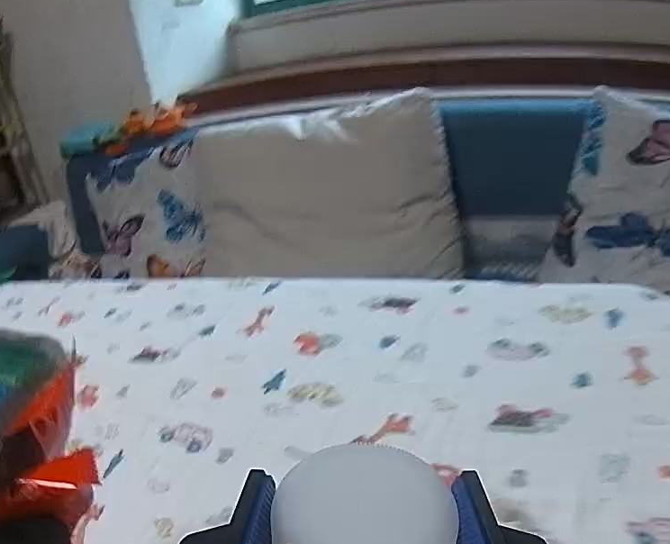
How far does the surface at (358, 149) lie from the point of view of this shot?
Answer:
1.19 m
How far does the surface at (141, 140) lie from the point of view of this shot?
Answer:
1.55 m
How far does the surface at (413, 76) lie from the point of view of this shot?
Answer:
1.51 m
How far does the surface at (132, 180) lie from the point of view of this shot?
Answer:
1.47 m
